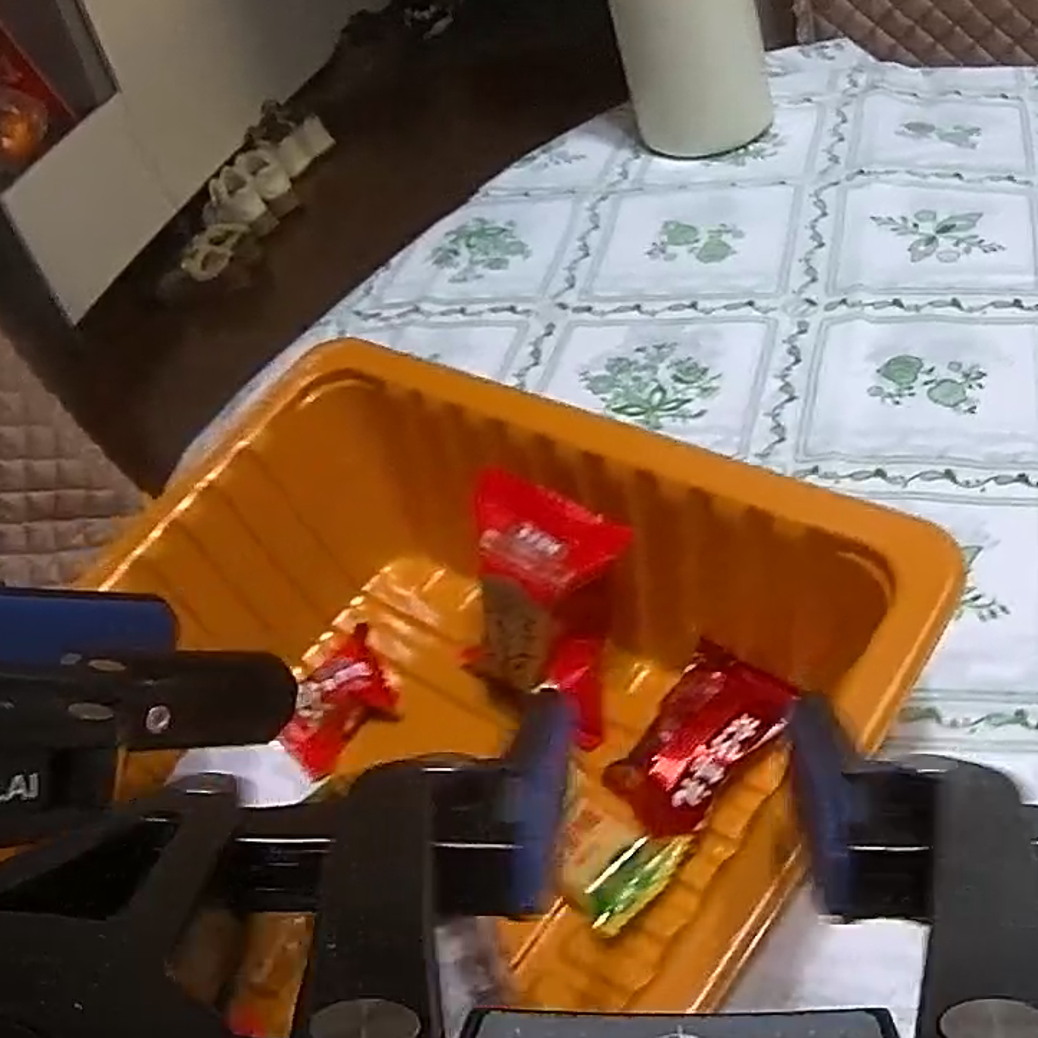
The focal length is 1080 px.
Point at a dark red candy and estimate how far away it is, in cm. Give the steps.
Position in the image: (711, 745)
Edges: (640, 822), (757, 667)
Apparent span = sqrt((757 - 640)^2 + (822 - 667)^2) = 194 px
True span: about 4.9 cm
Distance from the camera = focal length * true span / apparent span = 1080 * 4.9 / 194 = 27.3 cm
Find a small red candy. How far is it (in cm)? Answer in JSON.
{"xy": [345, 695], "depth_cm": 29.0}
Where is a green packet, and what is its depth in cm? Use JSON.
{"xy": [632, 882], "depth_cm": 24.3}
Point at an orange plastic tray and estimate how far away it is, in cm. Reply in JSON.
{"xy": [912, 573], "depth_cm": 22.5}
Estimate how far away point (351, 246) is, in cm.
204.1
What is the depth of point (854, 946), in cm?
22.9
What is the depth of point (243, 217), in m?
2.070
